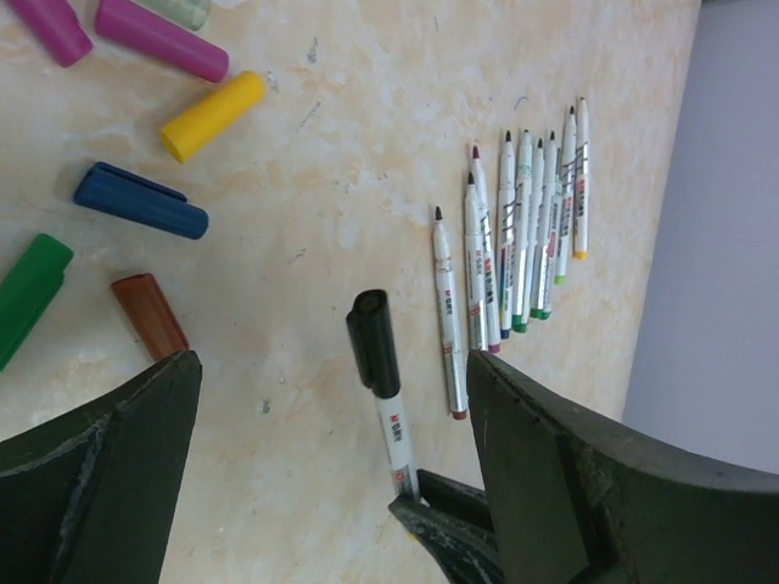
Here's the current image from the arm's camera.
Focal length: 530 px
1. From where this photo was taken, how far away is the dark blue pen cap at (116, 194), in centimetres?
Roughly 15.1 cm
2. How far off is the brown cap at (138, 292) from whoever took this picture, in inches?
Roughly 6.3 in
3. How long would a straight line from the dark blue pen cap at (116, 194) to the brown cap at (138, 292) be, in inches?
Roughly 1.2 in
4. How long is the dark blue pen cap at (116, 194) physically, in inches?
Roughly 1.6 in
